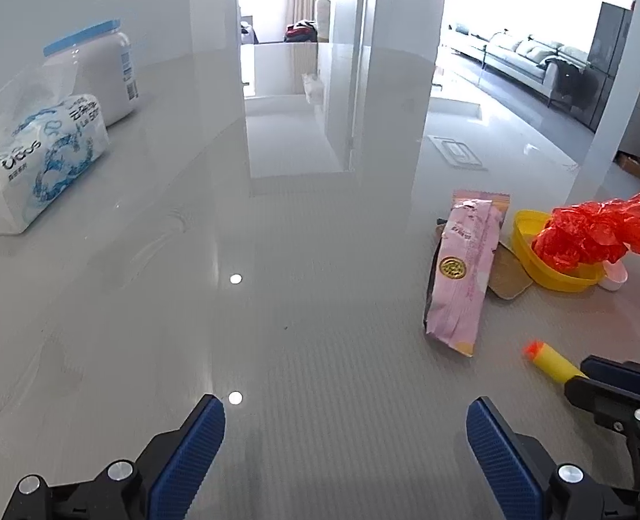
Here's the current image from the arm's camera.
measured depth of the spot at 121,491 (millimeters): 58
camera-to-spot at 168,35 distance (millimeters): 1524
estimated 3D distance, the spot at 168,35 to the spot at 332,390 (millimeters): 2077
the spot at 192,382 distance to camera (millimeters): 155
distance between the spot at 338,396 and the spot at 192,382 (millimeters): 70
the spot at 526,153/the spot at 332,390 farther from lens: spot at 526,153
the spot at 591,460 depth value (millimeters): 116
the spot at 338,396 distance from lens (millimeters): 151
